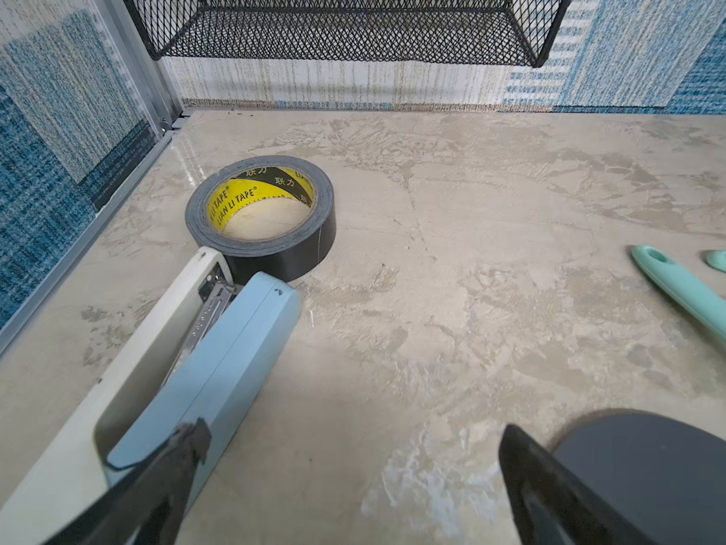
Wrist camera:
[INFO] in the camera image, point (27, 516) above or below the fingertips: below
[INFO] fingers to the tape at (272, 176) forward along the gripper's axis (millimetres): 195
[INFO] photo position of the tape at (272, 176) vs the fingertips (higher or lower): higher
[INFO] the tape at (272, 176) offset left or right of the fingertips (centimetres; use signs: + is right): -6
